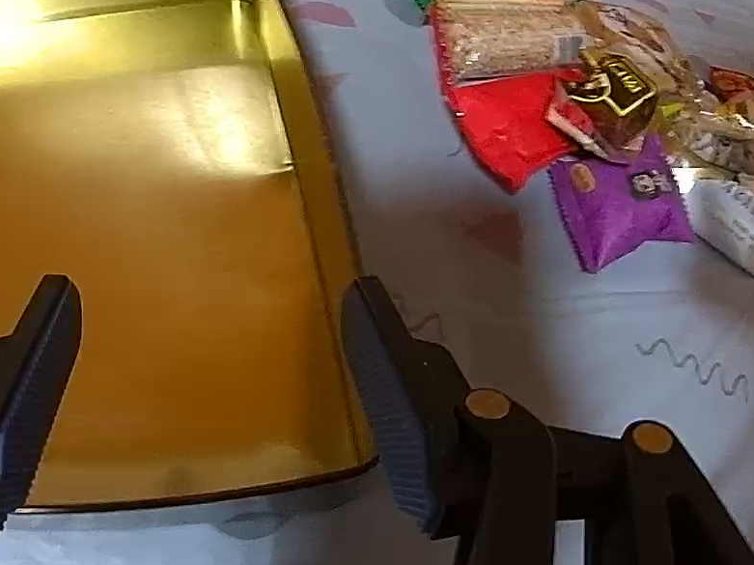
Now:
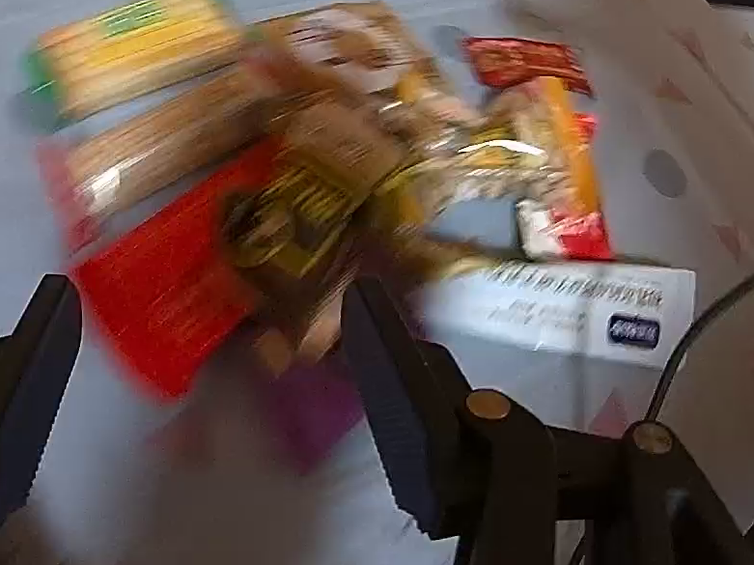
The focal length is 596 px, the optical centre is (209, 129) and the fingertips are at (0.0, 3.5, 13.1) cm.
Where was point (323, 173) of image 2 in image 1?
[632, 68]
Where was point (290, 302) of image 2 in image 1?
[608, 134]
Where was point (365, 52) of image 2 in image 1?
[648, 39]
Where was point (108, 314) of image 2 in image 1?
[469, 124]
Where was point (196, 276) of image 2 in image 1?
[534, 118]
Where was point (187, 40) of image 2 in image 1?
out of view
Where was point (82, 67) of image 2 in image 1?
out of view
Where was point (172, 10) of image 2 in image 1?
out of view
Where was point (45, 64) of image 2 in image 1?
out of view
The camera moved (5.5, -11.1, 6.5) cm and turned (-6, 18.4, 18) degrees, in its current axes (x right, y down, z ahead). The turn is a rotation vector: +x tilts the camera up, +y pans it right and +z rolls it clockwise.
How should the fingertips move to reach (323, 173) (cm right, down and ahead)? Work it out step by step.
Same point in image 1: (632, 68)
Lens distortion: too large to triangulate
Depth by eye ≈ 18.9 cm
Right of the camera = (x - centre x) * depth / focal length = (323 - 209) * 18.9 / 596 = 3.6 cm
Down from the camera = (y - centre y) * depth / focal length = (173 - 129) * 18.9 / 596 = 1.4 cm
From the fingertips = (right, down, depth) - fingertips = (3.6, 1.4, 18.9) - (0.0, 3.5, 13.1) = (3.6, -2.1, 5.8) cm
Between the fingers? no
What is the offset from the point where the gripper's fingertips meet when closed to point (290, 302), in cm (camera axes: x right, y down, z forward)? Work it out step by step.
Same point in image 1: (608, 134)
Lens distortion: too large to triangulate
Depth by eye ≈ 17.2 cm
Right of the camera ≈ 2.4 cm
Down from the camera ≈ 5.2 cm
From the fingertips = (right, down, depth) - fingertips = (2.4, 5.2, 17.2) - (0.0, 3.5, 13.1) = (2.4, 1.7, 4.1) cm
Between the fingers? no
